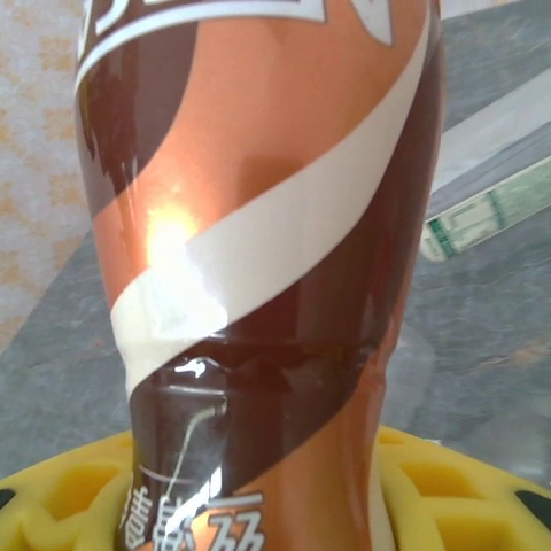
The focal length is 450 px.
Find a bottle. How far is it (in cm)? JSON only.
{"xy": [258, 134], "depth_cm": 5.4}
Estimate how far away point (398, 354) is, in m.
0.28
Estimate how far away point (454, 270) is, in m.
0.29
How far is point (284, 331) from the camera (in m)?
0.06
